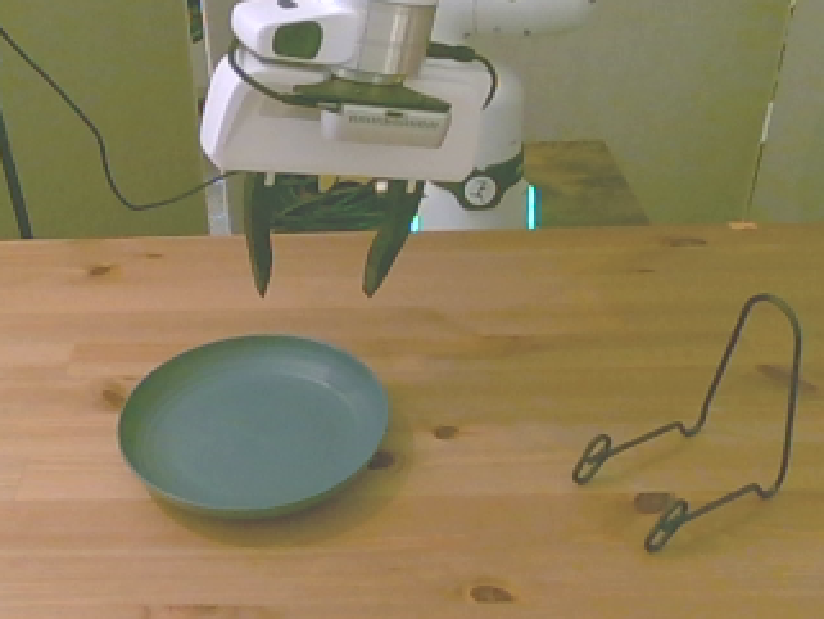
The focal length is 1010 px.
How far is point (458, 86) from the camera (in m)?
0.70
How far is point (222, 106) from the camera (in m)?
0.64
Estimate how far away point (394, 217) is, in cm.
73.9
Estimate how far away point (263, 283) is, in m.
0.73
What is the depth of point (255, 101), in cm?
65.3
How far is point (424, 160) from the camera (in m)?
0.72
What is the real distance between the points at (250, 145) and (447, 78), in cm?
14.6
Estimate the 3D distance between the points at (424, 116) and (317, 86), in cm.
8.8
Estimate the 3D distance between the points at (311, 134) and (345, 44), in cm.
6.9
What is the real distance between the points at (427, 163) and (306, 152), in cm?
9.2
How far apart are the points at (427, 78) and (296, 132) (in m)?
0.10
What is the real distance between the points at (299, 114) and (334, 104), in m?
0.03
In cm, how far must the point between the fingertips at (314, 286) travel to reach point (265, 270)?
4.9
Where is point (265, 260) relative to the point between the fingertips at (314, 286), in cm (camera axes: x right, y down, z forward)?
-3.4, -1.8, -3.7
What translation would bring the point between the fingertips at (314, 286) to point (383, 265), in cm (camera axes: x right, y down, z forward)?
5.2, -1.5, -0.1
